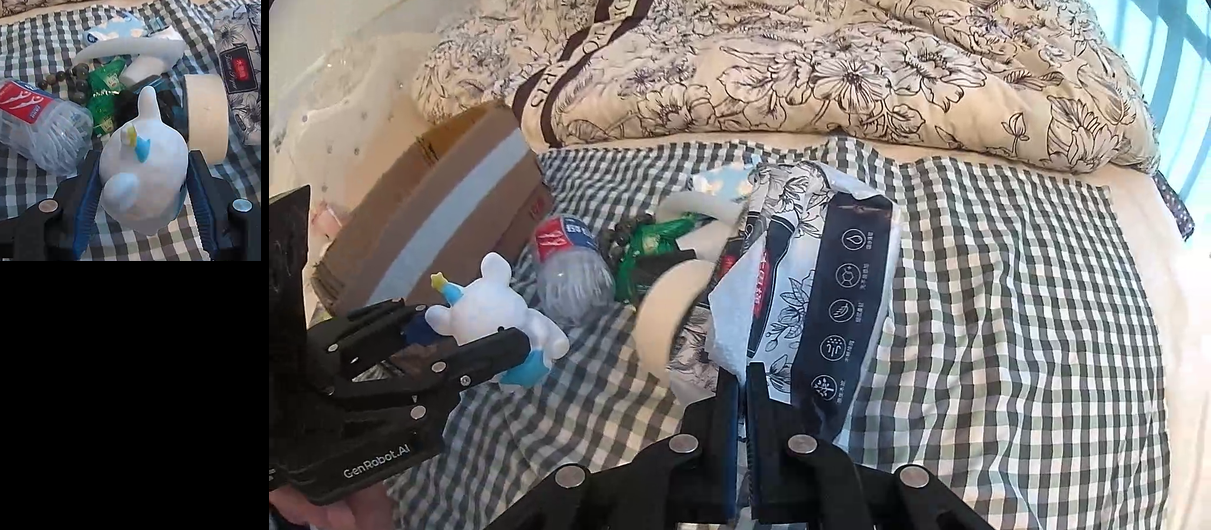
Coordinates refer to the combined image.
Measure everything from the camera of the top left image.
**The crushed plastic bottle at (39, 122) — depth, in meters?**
0.190 m

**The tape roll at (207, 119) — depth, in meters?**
0.183 m

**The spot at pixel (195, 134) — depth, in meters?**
0.184 m

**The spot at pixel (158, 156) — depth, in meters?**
0.094 m

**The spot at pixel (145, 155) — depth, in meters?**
0.092 m

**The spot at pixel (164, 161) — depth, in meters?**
0.095 m

